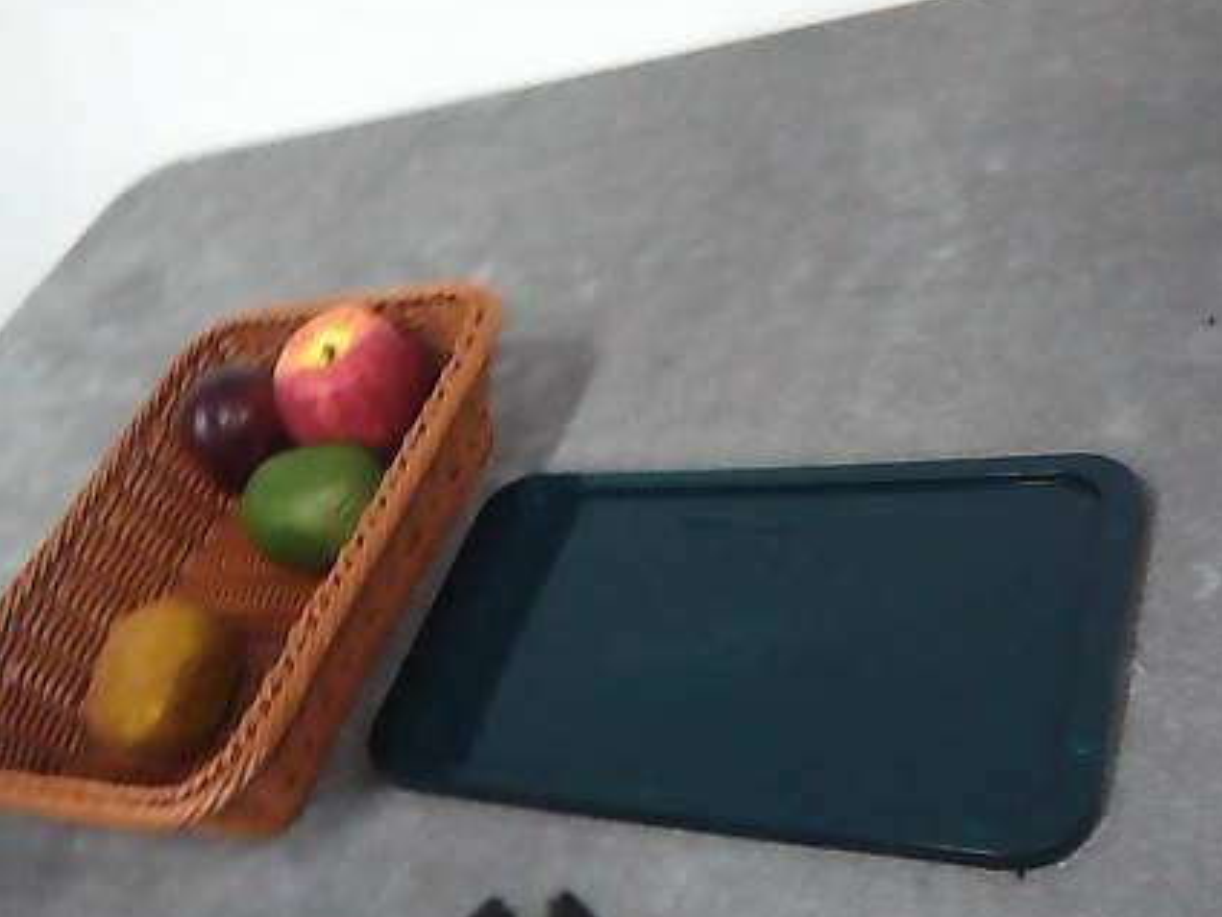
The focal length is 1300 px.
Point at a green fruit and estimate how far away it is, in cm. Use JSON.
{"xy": [315, 503], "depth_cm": 54.8}
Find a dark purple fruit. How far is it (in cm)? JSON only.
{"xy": [229, 416], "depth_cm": 60.3}
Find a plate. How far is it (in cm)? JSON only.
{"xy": [791, 656], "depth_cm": 45.7}
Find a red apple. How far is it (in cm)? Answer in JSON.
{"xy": [347, 376], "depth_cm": 56.8}
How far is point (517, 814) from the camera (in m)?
0.47
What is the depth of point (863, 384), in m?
0.54
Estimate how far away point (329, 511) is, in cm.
54.6
